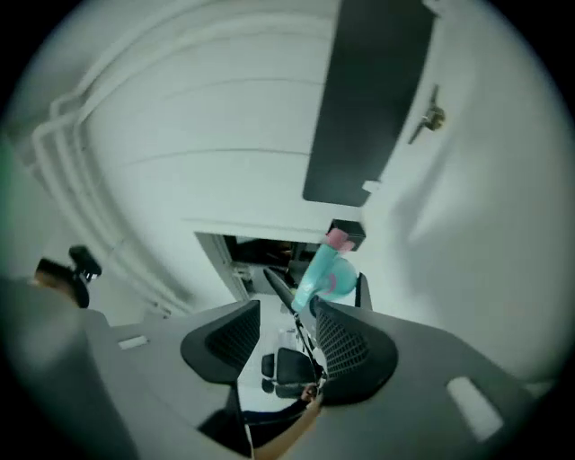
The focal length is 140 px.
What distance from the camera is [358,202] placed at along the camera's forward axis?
0.437 m

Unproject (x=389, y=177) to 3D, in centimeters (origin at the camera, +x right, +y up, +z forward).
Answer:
(30.2, 16.0, 33.4)

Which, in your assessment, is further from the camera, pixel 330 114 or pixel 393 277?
pixel 393 277

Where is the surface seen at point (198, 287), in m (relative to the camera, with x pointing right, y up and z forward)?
(-1.421, -0.883, 1.816)

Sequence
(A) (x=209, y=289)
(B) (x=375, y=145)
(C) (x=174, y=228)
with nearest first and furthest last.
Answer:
(B) (x=375, y=145) → (C) (x=174, y=228) → (A) (x=209, y=289)

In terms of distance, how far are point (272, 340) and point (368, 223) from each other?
8.618 feet

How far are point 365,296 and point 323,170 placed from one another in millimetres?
326

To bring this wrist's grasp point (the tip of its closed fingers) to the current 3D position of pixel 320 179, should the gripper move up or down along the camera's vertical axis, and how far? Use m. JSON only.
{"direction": "up", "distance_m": 0.207}

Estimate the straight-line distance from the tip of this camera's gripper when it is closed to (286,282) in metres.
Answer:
0.698

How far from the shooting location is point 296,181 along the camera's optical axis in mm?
649

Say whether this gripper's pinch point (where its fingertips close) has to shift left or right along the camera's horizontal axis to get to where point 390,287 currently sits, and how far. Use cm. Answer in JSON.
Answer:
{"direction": "right", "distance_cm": 28.2}

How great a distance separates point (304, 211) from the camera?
0.774 metres

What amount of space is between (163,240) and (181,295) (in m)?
2.055

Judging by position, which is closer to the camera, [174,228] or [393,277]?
[393,277]

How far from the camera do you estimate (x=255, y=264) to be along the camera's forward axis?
5.151ft

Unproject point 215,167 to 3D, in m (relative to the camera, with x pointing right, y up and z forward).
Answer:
(-0.370, 0.322, 0.601)

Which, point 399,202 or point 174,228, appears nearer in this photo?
point 399,202

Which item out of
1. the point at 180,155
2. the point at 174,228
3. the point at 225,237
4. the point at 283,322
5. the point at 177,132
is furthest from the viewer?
the point at 283,322

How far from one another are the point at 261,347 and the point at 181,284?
1781 mm

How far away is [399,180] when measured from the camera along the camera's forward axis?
0.296 meters

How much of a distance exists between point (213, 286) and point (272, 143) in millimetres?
1881

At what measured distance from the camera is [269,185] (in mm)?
670

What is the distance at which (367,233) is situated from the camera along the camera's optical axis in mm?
441

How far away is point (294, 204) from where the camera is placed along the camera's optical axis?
2.442 feet

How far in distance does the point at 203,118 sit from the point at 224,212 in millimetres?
528

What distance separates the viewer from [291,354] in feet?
4.590

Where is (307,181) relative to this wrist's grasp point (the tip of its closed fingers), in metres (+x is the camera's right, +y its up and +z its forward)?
(0.065, 0.200, 0.283)
